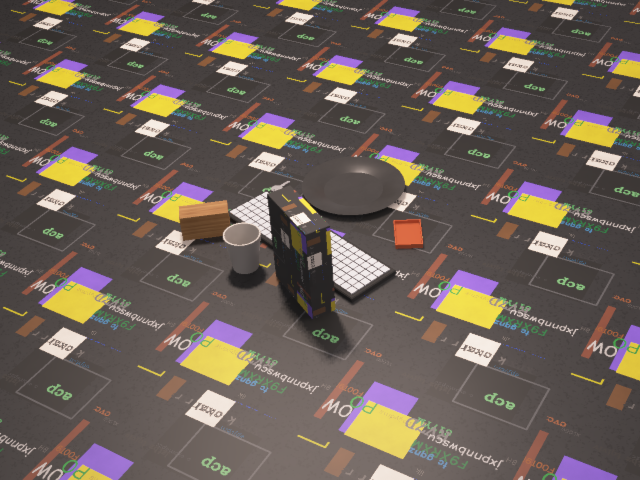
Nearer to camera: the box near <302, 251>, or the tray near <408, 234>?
The box
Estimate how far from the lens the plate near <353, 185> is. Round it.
2.3 metres
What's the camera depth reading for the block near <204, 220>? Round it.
2.2 metres
